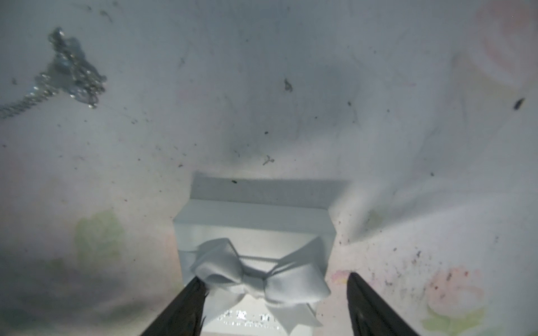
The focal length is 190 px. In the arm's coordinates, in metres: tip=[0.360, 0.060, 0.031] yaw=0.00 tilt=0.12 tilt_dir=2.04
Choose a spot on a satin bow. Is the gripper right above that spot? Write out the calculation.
Satin bow: at (259, 275)
Going straight down, the gripper lands at: (272, 281)
Error right in the picture ≈ -0.006 m
Error up in the picture ≈ 0.007 m
Picture right, in the arm's axes = (cos(yaw), sin(yaw)) = (cos(0.00), sin(0.00)) = (1.000, 0.000)
Picture up, in the arm's axes = (-sin(yaw), cos(yaw)) = (0.000, 1.000)
Move = error right · picture right + error up · picture up = -0.006 · (1.000, 0.000) + 0.007 · (0.000, 1.000) = (-0.006, 0.007) m
Goal = tip + move = (0.360, 0.060) + (-0.006, 0.007) = (0.354, 0.067) m
Length of the move = √((-0.006)² + 0.007²) = 0.009 m
Lined up (within 0.02 m)? 0.009 < 0.02, so yes
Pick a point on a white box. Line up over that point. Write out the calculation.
White box: at (256, 227)
Going straight down, the gripper lands at: (272, 281)
Error right in the picture ≈ -0.008 m
Error up in the picture ≈ 0.030 m
Picture right, in the arm's axes = (cos(yaw), sin(yaw)) = (cos(0.00), sin(0.00)) = (1.000, 0.000)
Picture up, in the arm's axes = (-sin(yaw), cos(yaw)) = (0.000, 1.000)
Move = error right · picture right + error up · picture up = -0.008 · (1.000, 0.000) + 0.030 · (0.000, 1.000) = (-0.008, 0.030) m
Goal = tip + move = (0.360, 0.060) + (-0.008, 0.030) = (0.352, 0.090) m
Length of the move = √((-0.008)² + 0.030²) = 0.031 m
Lined up to begin with (within 0.02 m)? 0.031 ≥ 0.02, so no
